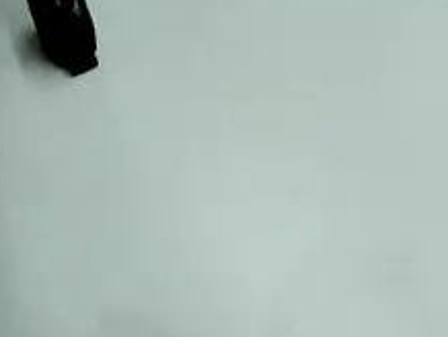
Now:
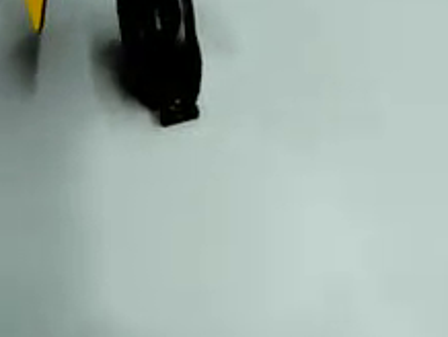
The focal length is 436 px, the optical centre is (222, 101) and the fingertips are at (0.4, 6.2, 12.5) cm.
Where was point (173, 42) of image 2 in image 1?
[71, 14]
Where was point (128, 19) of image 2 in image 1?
[35, 3]
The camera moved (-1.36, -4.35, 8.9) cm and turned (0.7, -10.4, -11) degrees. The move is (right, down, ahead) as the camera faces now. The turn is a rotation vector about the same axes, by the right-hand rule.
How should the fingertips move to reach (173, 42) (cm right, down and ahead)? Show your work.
Match in image 1: (71, 14)
Lens distortion: too large to triangulate
Estimated depth: about 25.9 cm
Right of the camera = (x - centre x) * depth / focal length = (173 - 222) * 25.9 / 436 = -2.9 cm
Down from the camera = (y - centre y) * depth / focal length = (42 - 101) * 25.9 / 436 = -3.5 cm
Offset = (right, down, depth) - fingertips = (-2.9, -3.5, 25.9) - (0.4, 6.2, 12.5) = (-3.3, -9.7, 13.4) cm
Between the fingers? no
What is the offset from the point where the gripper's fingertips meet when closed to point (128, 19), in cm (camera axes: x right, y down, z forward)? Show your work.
Match in image 1: (35, 3)
Lens distortion: too large to triangulate
Estimated depth: about 26.1 cm
Right of the camera: about -5.8 cm
Down from the camera: about -5.1 cm
Offset = (right, down, depth) - fingertips = (-5.8, -5.1, 26.1) - (0.4, 6.2, 12.5) = (-6.2, -11.3, 13.6) cm
Between the fingers? no
